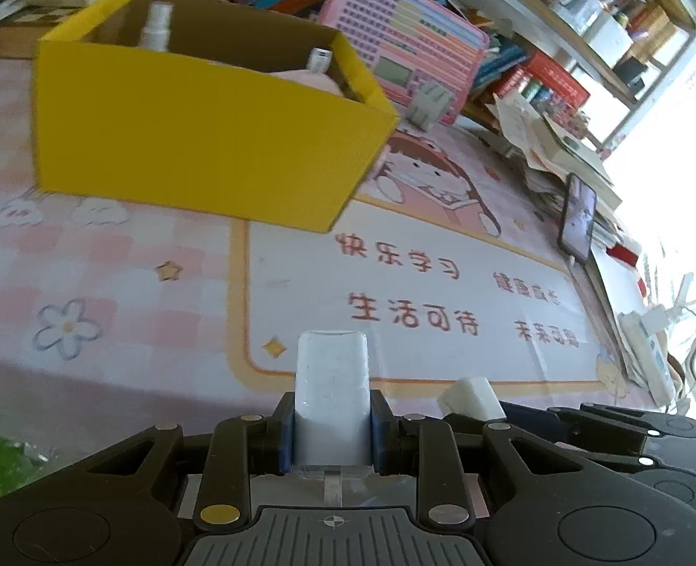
distance camera the white spray bottle at pixel 158,24
Round it. -> About 23 cm.
What is the depth value of the large white charger at pixel 332,394? Round it. -> Close to 12 cm.
Is point 506,60 farther from the camera than the yellow box at pixel 198,139, or is it the other way around? -> Point 506,60 is further away.
Compute the depth of point 559,421 in camera coordinates. Round it. -> Maybe 19 cm.
depth of point 530,263 relative to the desk at pixel 72,269, how much more
Round it. -> Point 530,263 is 30 cm farther back.
am i right that the small white charger at pixel 470,397 is further from camera than point 262,209 -> No.
